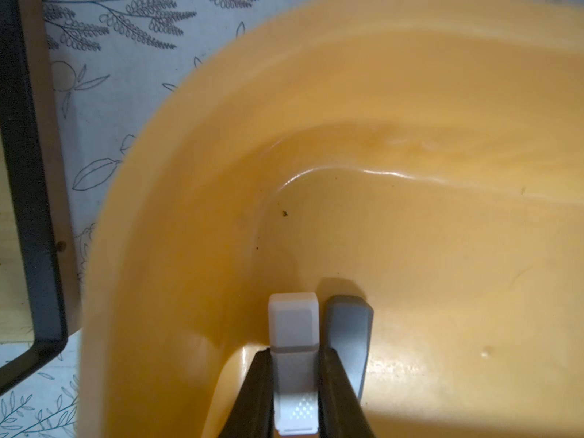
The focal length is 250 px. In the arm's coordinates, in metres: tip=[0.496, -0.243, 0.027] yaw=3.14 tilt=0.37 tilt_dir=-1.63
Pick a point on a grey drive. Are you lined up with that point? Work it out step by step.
Grey drive: pixel (349, 330)
Going straight down, the gripper lands at: (290, 358)
Gap right in the image ≈ 0.023 m
Gap up in the image ≈ 0.010 m
Image right, in the arm's axes = (cos(yaw), sin(yaw)) = (cos(3.14), sin(3.14)) = (-1.000, 0.002)
Image up, in the arm's axes = (-sin(yaw), cos(yaw)) = (-0.002, -1.000)
Move = gap right × image right + gap up × image up = 0.023 × (-1.000, 0.002) + 0.010 × (-0.002, -1.000) = (-0.023, -0.010) m
New position = tip + move = (0.496, -0.243) + (-0.023, -0.010) = (0.473, -0.253) m
Distance to move = √((-0.023)² + (-0.010)²) = 0.025 m
Lined up (within 0.02 m)? 0.025 ≥ 0.02, so no
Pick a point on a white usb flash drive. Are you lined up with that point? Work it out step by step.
White usb flash drive: pixel (293, 326)
Going straight down, the gripper lands at: (290, 358)
Gap right in the image ≈ 0.001 m
Gap up in the image ≈ 0.019 m
Image right, in the arm's axes = (cos(yaw), sin(yaw)) = (cos(3.14), sin(3.14)) = (-1.000, 0.002)
Image up, in the arm's axes = (-sin(yaw), cos(yaw)) = (-0.002, -1.000)
Move = gap right × image right + gap up × image up = 0.001 × (-1.000, 0.002) + 0.019 × (-0.002, -1.000) = (-0.001, -0.019) m
New position = tip + move = (0.496, -0.243) + (-0.001, -0.019) = (0.495, -0.262) m
Distance to move = √((-0.001)² + (-0.019)²) = 0.019 m
Lined up (within 0.02 m)? 0.019 < 0.02, so yes
